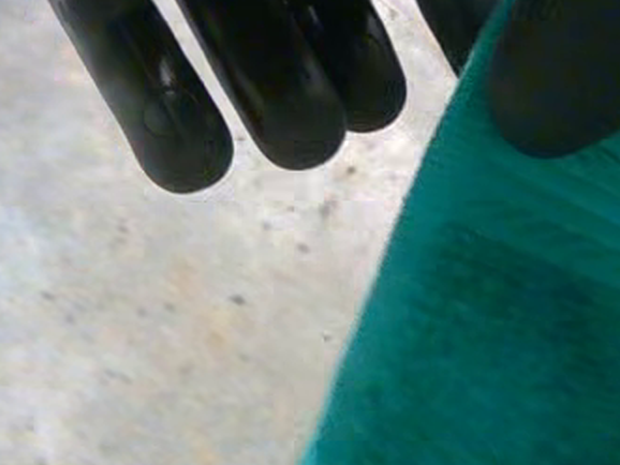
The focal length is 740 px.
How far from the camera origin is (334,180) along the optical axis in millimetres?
633

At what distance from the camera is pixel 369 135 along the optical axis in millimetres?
641

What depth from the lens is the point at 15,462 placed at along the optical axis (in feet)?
2.029

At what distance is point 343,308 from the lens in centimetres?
58.1

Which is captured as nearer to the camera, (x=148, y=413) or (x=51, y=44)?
(x=148, y=413)

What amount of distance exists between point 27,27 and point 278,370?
1.743 ft

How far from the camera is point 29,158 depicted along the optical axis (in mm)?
761

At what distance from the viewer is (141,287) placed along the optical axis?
65.0 cm

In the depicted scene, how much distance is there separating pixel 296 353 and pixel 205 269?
0.116 m

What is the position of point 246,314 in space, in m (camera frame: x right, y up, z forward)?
(-0.050, -0.064, 0.606)

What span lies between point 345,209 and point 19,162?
35.5 cm

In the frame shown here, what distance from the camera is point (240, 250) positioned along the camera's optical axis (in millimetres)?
634

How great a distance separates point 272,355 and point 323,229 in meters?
0.110

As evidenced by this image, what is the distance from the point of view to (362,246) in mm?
596

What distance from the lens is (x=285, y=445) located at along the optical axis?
0.549 metres

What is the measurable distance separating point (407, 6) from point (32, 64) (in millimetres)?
417

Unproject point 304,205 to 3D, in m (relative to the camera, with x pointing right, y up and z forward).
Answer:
(-0.004, 0.024, 0.631)

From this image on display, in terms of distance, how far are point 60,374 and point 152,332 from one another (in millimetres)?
85

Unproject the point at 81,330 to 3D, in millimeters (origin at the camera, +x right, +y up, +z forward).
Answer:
(-191, -82, 651)
